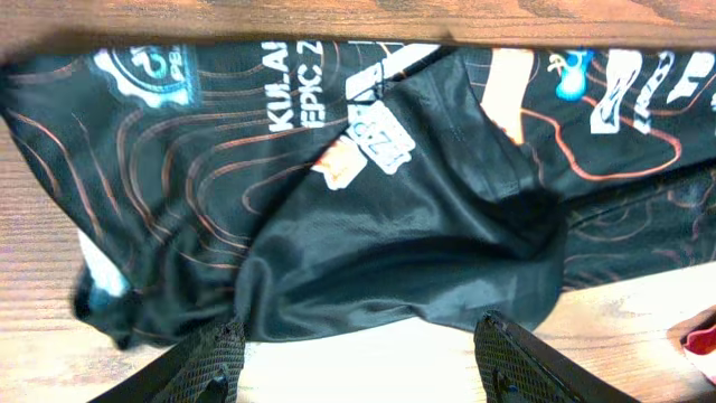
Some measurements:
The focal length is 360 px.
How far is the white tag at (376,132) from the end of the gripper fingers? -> 130 millimetres
